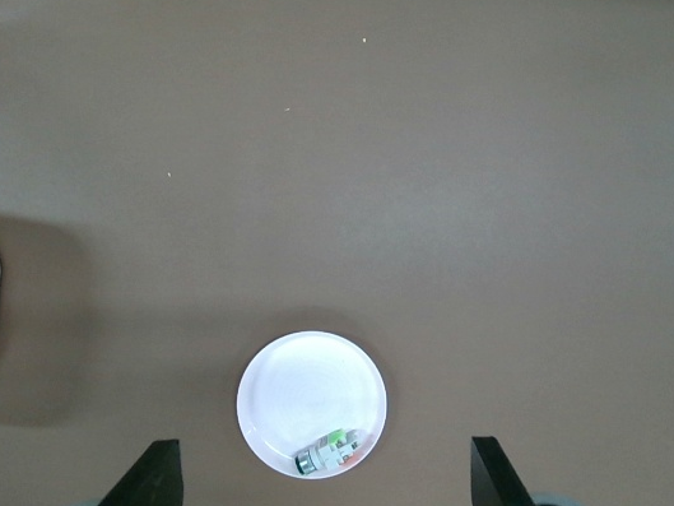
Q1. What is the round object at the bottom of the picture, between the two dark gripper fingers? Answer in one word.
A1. Plate

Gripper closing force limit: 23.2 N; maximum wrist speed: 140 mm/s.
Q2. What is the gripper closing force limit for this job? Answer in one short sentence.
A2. The gripper closing force limit is 23.2 N.

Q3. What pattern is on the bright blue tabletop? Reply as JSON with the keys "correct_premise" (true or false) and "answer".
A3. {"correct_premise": false, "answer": "The surface isn't bright blue; it is a plain brownish grey with no pattern."}

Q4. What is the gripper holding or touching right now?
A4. Nothing; it's empty.

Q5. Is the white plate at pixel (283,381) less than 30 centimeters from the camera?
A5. no

